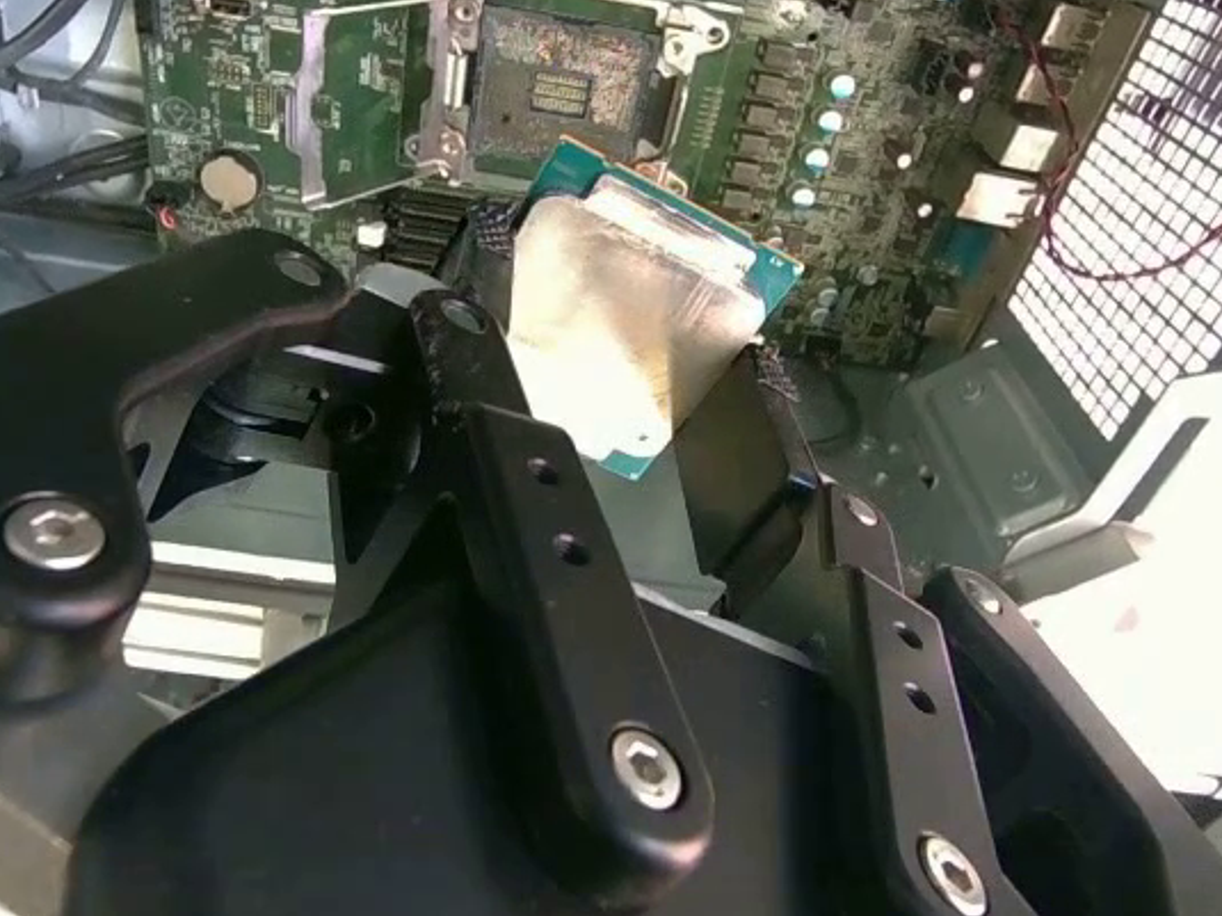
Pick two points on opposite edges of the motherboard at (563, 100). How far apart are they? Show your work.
Actual span ≈ 30.2 cm
Endpoints: (147, 100), (1047, 100)
Span in the image = 1047 − 147 = 900 px
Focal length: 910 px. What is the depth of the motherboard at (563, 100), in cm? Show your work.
Distance from the camera = focal length × actual span / span in the image = 910 × 30.2 / 900 = 30.5 cm
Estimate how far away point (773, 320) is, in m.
0.36
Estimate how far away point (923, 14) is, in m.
0.29
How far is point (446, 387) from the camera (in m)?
0.10
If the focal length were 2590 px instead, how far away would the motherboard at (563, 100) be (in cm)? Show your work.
Distance from the camera = focal length × actual span / span in the image = 2590 × 30.2 / 900 = 86.9 cm
